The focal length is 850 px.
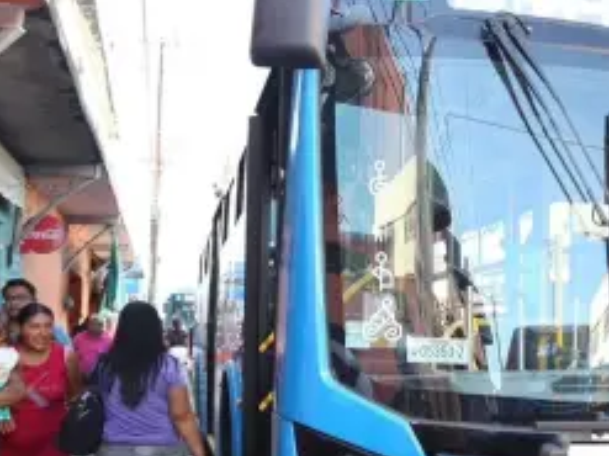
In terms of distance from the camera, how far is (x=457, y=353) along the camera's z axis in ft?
9.33

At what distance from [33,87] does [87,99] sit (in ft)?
1.87

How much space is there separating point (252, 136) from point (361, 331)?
1.32m

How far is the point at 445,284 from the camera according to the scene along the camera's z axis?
9.55 ft

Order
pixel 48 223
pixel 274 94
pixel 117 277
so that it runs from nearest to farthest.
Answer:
pixel 274 94, pixel 48 223, pixel 117 277

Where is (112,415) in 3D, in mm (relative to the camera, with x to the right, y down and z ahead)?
(-955, 953, 4465)

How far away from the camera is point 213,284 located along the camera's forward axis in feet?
26.4

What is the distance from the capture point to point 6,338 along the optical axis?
507cm

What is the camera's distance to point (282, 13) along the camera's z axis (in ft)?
8.91

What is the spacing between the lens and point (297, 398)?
2904 millimetres

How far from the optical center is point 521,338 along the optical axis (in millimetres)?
2880

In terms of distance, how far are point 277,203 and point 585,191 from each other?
122 centimetres

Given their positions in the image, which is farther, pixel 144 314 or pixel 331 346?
pixel 144 314

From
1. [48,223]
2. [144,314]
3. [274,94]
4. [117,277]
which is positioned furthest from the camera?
[117,277]

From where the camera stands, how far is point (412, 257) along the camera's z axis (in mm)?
2948

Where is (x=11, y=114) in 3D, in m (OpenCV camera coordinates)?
(-2.93, -1.13, 9.38)

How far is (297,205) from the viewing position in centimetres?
309

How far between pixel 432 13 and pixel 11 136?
26.9ft

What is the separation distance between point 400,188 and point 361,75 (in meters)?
0.43

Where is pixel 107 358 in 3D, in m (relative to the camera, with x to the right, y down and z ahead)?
(-1.01, 0.69, 4.62)

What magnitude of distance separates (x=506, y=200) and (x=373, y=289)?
0.59m

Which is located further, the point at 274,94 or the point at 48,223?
the point at 48,223

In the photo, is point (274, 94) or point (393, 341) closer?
point (393, 341)
